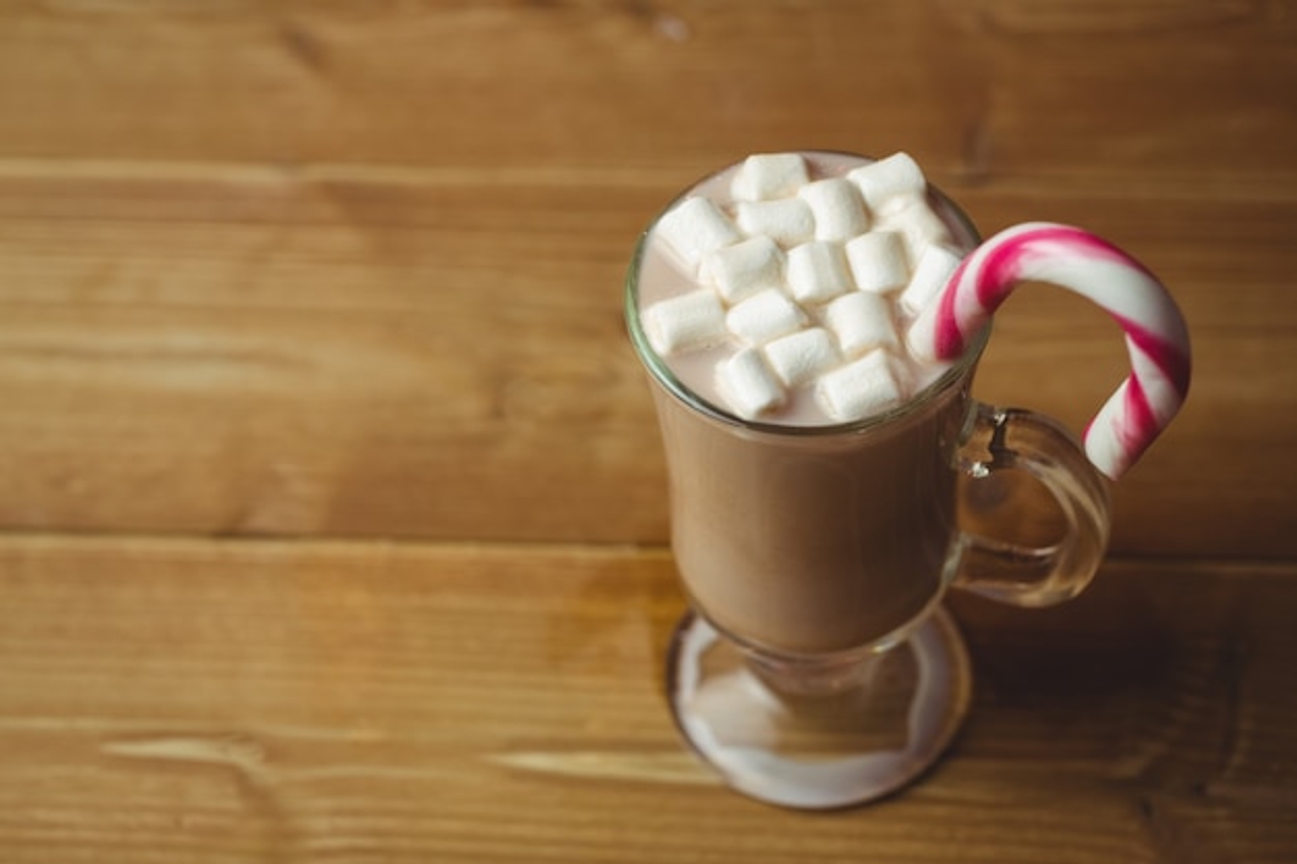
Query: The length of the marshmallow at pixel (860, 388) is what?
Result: 1.7 cm
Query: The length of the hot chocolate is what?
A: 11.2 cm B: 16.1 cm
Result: A
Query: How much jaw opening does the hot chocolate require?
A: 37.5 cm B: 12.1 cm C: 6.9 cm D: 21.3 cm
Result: C
